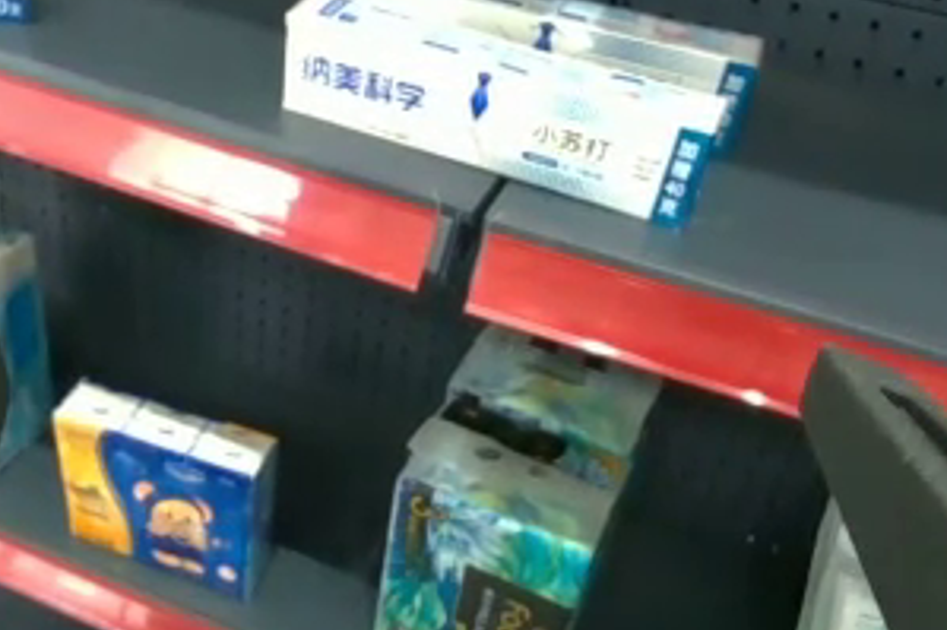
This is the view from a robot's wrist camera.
What depth does the camera see the toothpaste box at (543, 118) at? Report lengths in centimetres. No need to be exact.
=> Approx. 50 cm.
Would a ruler show the toothpaste box at (543, 118) as wider than 8 cm?
=> No.
The toothpaste box at (543, 118): how long? Report lengths in centimetres. No need to be exact.
=> Approx. 22 cm.
